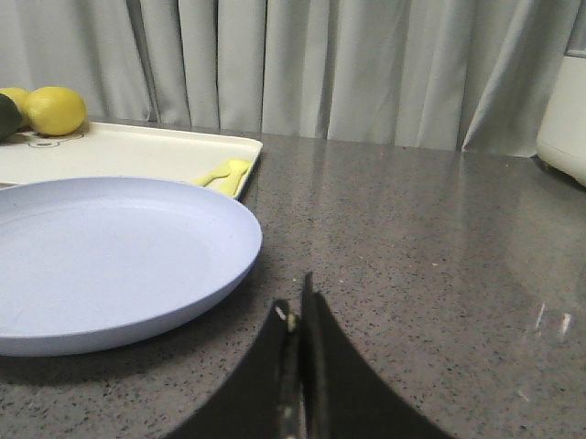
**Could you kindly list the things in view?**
There is a pale lavender-blue plate, a cream tray-like board, a small yellow object, rounded yellow and dark items, a speckled countertop, a light curtain, a white object at the right edge and a dark gripper part.

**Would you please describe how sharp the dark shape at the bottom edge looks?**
It looks blurry and out of focus.

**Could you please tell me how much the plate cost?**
Can't tell from the photo.

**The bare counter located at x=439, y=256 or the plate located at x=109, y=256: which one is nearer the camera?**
plate

